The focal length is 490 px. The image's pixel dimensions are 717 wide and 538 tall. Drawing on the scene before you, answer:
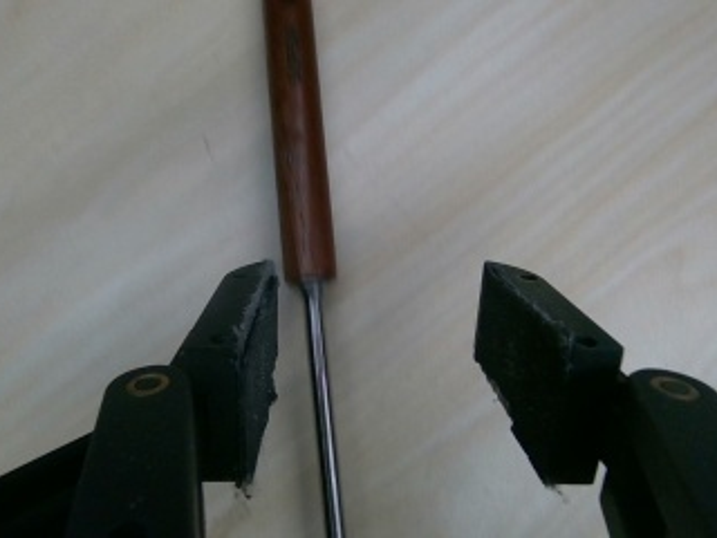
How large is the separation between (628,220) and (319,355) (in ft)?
0.39

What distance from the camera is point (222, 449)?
0.07 meters

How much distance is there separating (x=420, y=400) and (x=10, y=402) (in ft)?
0.44

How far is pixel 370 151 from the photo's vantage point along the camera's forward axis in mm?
173

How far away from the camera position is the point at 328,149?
17.2 centimetres

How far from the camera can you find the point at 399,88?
0.582 feet

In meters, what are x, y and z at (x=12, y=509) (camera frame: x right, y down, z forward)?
(-0.044, 0.031, 0.059)

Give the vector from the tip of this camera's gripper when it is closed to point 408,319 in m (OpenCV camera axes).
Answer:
(0.012, 0.009, 0.052)

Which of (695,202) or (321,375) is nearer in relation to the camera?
(321,375)

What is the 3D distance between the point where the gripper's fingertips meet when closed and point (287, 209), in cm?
5.6

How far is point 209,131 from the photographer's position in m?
0.17

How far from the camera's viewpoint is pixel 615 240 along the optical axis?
0.571 ft

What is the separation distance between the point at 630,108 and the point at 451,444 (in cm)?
13.7

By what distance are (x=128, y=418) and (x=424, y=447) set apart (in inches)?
4.69

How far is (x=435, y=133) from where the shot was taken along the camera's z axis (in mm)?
175

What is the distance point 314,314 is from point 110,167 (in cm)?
9.0

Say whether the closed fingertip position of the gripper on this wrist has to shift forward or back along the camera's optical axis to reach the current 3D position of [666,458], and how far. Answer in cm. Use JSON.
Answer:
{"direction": "back", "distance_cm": 5.6}

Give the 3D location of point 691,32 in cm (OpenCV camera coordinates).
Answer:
(12.4, -8.9, 18.7)

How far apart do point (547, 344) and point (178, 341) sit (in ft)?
0.40

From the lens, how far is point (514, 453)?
16.2cm

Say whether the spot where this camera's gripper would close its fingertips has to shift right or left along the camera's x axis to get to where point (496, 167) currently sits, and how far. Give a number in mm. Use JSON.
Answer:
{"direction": "right", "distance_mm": 44}

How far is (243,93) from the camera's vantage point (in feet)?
0.57

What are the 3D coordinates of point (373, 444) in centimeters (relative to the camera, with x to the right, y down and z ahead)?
(0.5, 5.8, 15.9)

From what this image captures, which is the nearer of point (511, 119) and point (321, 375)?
point (321, 375)
